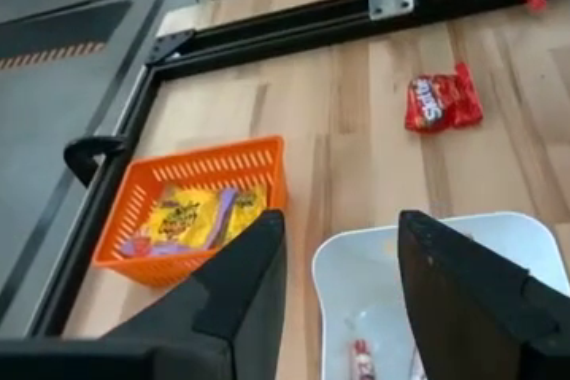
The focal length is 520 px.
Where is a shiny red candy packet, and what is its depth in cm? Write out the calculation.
Pixel: (442, 105)
Edge pixels: (407, 113), (475, 90)
Apparent size = √((475 - 407)² + (113 - 90)²) = 72 px
Real size ≈ 6.6 cm
Depth = focal length · real size / apparent size = 520 · 6.6 / 72 = 47.7 cm
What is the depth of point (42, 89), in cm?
263.8
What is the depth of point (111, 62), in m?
2.60
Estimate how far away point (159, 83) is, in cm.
66.0
